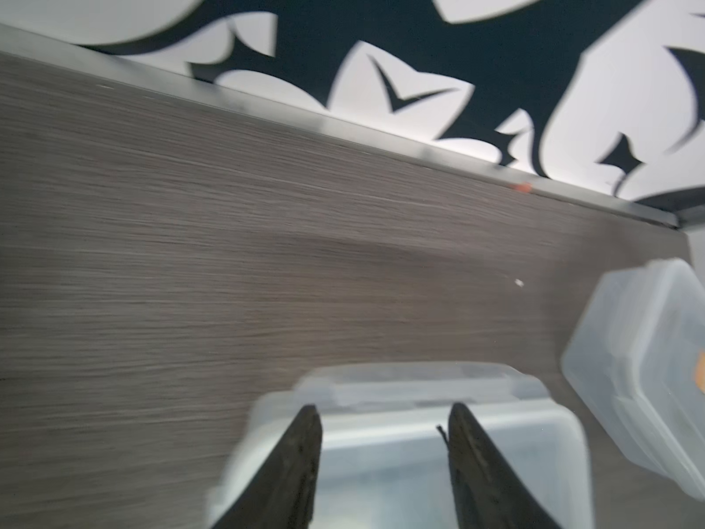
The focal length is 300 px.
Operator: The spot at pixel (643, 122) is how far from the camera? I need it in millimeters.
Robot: 287 mm
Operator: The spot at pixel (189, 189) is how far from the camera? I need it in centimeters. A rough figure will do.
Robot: 24 cm
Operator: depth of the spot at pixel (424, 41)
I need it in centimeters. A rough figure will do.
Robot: 22 cm
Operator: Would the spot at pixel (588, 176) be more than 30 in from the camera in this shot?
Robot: no
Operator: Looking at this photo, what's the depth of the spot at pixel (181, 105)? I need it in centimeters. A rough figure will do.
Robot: 25 cm
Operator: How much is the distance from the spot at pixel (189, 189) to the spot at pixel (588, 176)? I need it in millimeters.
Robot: 489 mm
